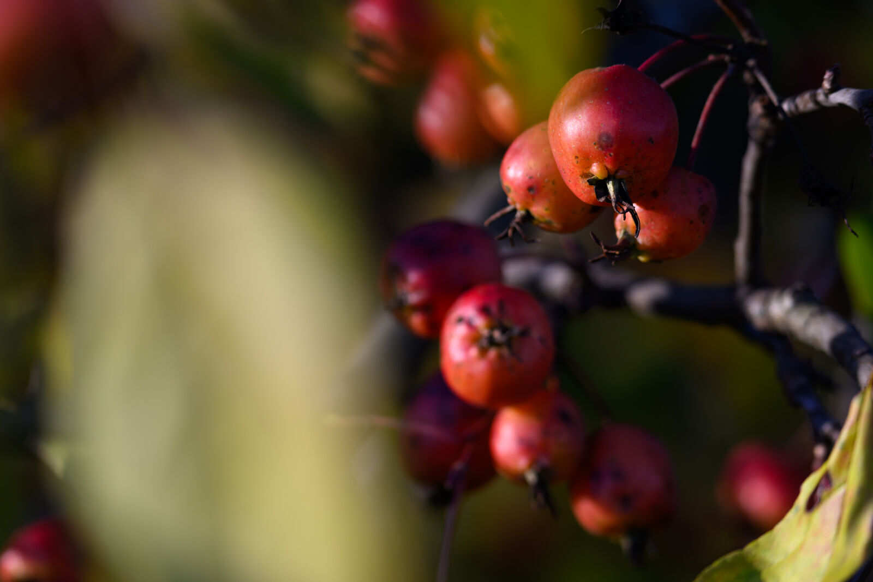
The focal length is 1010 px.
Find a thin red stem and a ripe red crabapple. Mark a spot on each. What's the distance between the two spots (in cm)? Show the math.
Thin red stem: at (705, 117), depth ≈ 13.8 cm
Ripe red crabapple: at (613, 135), depth ≈ 12.4 cm
Gap across the image ≈ 1.6 cm
Depth gap = 13.8 - 12.4 = 1.4 cm
Distance = √(gap across the image² + depth gap²) = √(1.6² + 1.4²) = 2.1 cm
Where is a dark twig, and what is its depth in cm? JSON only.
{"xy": [753, 196], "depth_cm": 15.4}
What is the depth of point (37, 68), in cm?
17.7
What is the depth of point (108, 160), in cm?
15.8
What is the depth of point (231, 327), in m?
0.131
